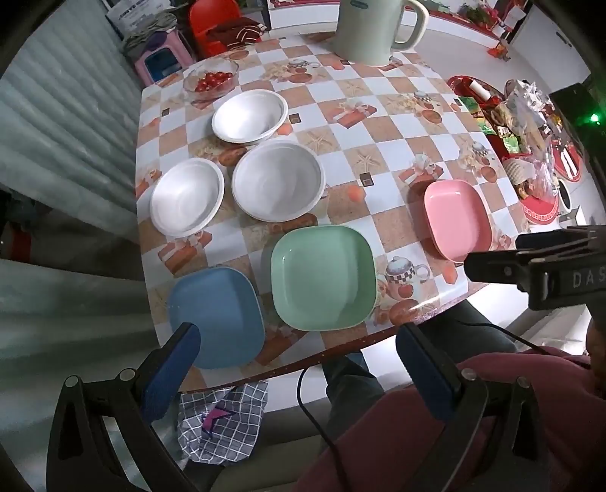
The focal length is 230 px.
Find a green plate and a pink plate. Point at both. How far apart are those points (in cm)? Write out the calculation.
Green plate: at (322, 267), depth ~ 32.8 cm
Pink plate: at (457, 217), depth ~ 34.2 cm
Offset across the image ~ 26.2 cm
Depth offset = 34.2 - 32.8 = 1.4 cm
Straight-line distance = sqrt(offset across the image**2 + depth offset**2) = sqrt(26.2**2 + 1.4**2) = 26.2 cm
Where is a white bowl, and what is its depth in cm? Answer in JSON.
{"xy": [278, 181], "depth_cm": 34.8}
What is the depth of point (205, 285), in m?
0.320
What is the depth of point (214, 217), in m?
0.353
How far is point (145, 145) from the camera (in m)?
0.398
